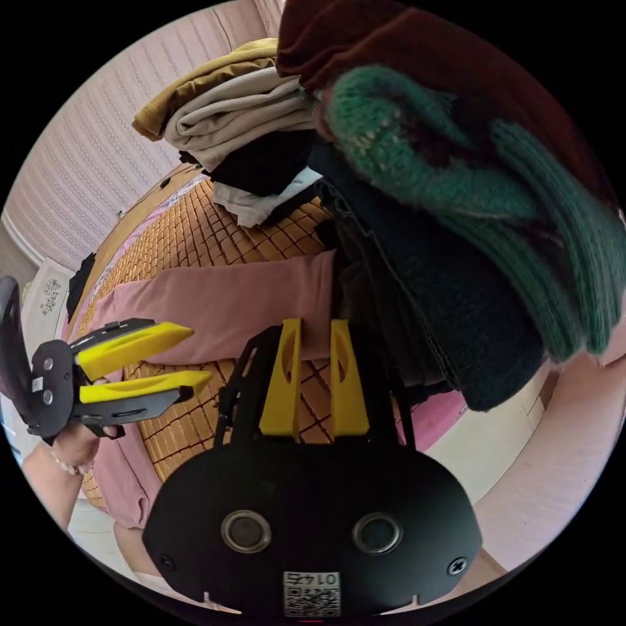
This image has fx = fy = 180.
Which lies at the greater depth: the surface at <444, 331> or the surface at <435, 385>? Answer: surface at <435, 385>
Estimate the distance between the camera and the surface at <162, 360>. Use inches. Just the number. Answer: 9.8
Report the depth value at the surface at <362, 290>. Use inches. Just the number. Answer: 6.2
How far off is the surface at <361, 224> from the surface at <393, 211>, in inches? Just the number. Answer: 2.0
